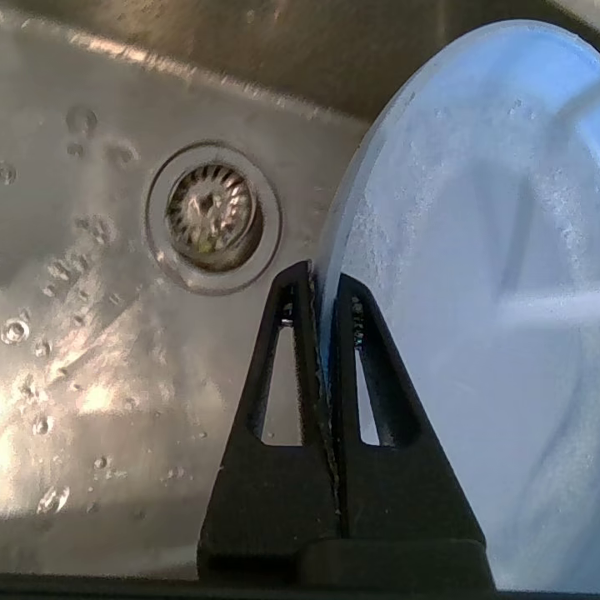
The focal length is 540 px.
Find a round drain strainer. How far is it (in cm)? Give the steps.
Pixel: (211, 205)
Opposite edges: (213, 143), (213, 292)
Apparent size = 292 - 143 = 149 px
Real size ~ 11.4 cm
Distance = focal length * real size / apparent size = 540 * 11.4 / 149 = 41.3 cm
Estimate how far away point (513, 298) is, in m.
0.192
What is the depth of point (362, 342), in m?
0.118
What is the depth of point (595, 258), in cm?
20.7
